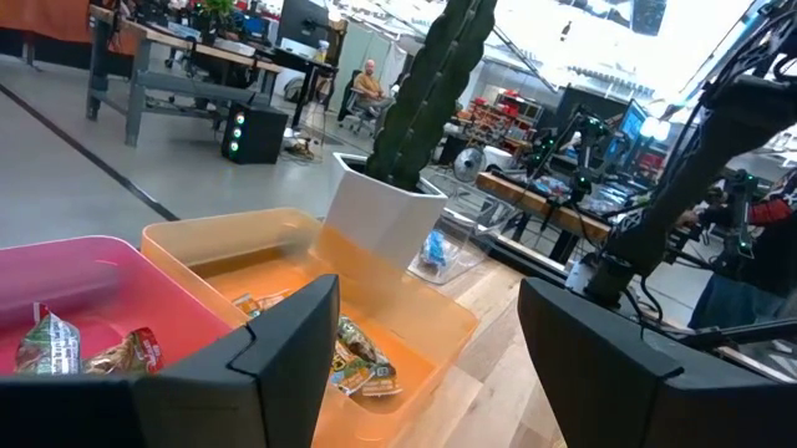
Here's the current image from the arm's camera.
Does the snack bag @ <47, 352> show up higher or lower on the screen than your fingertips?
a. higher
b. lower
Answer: b.
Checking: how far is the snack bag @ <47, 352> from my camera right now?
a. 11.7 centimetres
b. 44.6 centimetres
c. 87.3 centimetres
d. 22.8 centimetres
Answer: d.
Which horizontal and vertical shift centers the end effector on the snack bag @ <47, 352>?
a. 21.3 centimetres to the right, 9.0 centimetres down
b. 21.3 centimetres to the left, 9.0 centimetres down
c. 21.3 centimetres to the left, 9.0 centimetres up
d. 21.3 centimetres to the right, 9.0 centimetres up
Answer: b.
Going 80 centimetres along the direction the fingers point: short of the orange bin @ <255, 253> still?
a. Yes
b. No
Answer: b.
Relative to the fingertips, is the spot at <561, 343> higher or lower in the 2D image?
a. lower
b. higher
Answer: a.
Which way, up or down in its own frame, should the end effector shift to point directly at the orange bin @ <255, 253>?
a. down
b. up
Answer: a.
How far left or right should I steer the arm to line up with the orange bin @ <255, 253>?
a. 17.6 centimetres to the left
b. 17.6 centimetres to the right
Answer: a.
